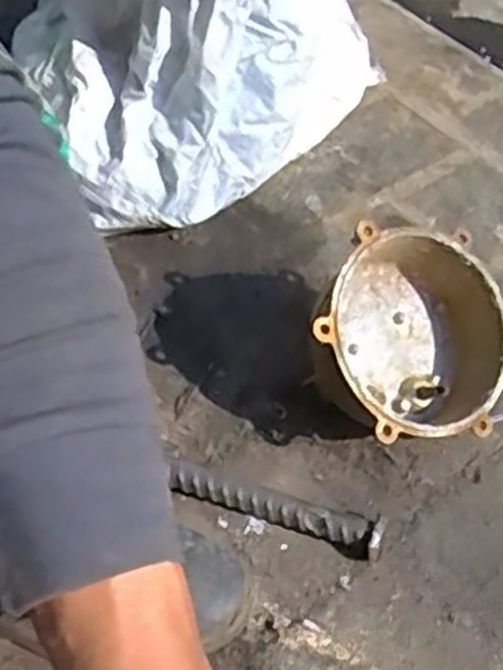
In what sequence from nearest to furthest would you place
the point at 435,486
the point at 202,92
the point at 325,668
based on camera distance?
1. the point at 325,668
2. the point at 435,486
3. the point at 202,92

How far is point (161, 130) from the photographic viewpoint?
0.699 m

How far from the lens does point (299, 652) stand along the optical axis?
0.489m

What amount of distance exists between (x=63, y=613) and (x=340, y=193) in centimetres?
59.5

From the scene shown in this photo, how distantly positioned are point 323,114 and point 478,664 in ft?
1.687

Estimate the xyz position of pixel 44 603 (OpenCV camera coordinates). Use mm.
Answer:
(-64, 84, 260)

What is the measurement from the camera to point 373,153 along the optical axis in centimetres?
82.3

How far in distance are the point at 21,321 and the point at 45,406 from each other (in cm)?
2.8

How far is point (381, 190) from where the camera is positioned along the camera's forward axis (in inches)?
30.72

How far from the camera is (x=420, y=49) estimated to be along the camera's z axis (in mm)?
961

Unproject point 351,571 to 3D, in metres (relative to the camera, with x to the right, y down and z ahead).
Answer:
(0.065, 0.154, 0.522)

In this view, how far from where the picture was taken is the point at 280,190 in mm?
784

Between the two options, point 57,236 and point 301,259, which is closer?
point 57,236

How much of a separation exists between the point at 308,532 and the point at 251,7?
408 millimetres

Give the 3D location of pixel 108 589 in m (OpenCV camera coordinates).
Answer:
(-0.043, 0.077, 0.249)

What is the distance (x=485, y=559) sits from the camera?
1.713ft

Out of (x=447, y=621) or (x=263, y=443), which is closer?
(x=447, y=621)

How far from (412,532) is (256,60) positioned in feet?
1.340

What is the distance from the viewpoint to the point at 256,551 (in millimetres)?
530

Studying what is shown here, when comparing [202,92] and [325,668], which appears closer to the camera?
[325,668]

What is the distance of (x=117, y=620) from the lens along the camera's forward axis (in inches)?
9.68

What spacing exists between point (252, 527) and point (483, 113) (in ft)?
1.837

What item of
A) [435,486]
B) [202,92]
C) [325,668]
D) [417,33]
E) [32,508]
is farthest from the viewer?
[417,33]
